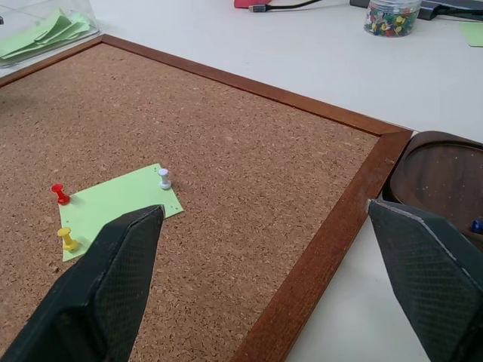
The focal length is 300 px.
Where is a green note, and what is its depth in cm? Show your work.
Position in the image: (121, 207)
Opposite edges: (62, 228), (171, 183)
Size in the image = sqrt((171 - 62)**2 + (228 - 183)**2) = 118 px
Real size ~ 7.2 cm
Depth = focal length * real size / size in the image = 300 * 7.2 / 118 = 18.3 cm
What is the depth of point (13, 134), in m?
0.25
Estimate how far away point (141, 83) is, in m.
0.30
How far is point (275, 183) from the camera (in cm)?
19.8
